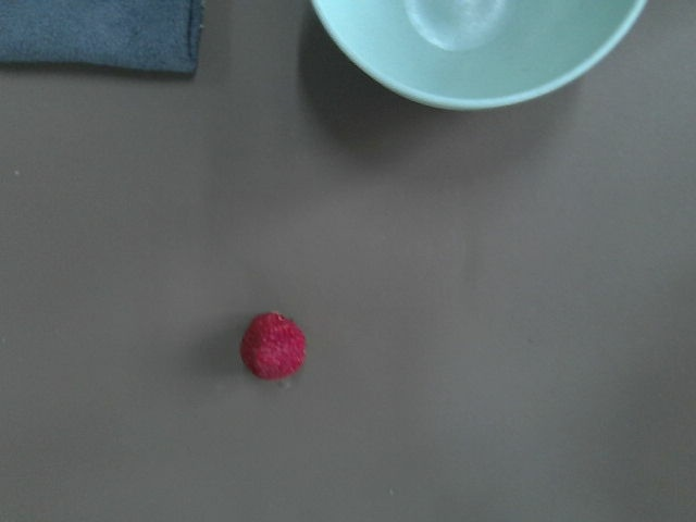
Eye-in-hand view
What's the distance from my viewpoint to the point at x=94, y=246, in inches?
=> About 10.5 in
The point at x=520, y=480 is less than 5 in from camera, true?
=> No
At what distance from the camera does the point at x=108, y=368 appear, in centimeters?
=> About 26.9 cm
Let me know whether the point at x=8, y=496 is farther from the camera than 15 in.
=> No
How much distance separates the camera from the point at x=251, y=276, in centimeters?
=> About 25.8 cm
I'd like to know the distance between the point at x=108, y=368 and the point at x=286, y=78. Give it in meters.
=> About 0.179 m
